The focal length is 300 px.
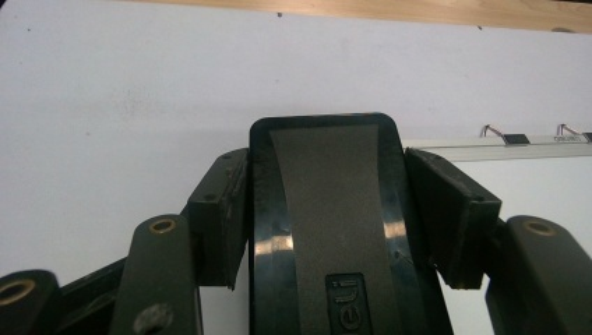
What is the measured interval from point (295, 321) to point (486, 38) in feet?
1.078

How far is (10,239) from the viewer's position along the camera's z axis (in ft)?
0.467

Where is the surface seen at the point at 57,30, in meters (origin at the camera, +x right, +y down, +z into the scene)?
(-0.169, -0.098, 0.214)

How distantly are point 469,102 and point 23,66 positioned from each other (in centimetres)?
31.7

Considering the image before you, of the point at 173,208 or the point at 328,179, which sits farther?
the point at 173,208

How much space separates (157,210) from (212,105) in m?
0.078

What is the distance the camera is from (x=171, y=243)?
61 mm

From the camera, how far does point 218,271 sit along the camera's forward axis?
0.236 feet

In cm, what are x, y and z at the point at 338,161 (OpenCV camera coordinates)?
(1.3, -0.2, 9.1)

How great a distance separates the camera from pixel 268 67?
22.6 cm

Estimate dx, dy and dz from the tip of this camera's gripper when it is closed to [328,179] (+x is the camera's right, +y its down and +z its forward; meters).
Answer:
(0.000, -0.004, -0.026)

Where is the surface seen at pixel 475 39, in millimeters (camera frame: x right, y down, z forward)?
(170, -122, 286)

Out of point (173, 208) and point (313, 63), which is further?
point (313, 63)

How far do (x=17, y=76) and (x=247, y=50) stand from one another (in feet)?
0.485

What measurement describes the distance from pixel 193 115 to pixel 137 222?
0.246ft

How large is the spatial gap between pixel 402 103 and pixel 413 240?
0.169 metres

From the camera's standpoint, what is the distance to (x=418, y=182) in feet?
0.288

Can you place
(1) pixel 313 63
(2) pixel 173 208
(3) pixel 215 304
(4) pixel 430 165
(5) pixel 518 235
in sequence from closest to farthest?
(5) pixel 518 235
(4) pixel 430 165
(3) pixel 215 304
(2) pixel 173 208
(1) pixel 313 63

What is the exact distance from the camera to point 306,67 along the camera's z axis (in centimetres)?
23.2

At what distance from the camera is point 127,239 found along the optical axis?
15.0cm

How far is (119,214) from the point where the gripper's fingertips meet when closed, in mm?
110

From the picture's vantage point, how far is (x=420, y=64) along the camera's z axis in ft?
0.835

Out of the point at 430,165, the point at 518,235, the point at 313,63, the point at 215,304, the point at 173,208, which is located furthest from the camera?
the point at 313,63

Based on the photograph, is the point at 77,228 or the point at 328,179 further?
the point at 77,228

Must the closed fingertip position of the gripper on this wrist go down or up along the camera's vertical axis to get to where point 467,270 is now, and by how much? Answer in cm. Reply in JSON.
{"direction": "down", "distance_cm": 1.7}

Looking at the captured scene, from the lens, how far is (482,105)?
239 millimetres

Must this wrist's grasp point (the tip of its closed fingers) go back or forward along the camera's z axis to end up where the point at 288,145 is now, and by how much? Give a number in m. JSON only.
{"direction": "back", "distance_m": 0.021}
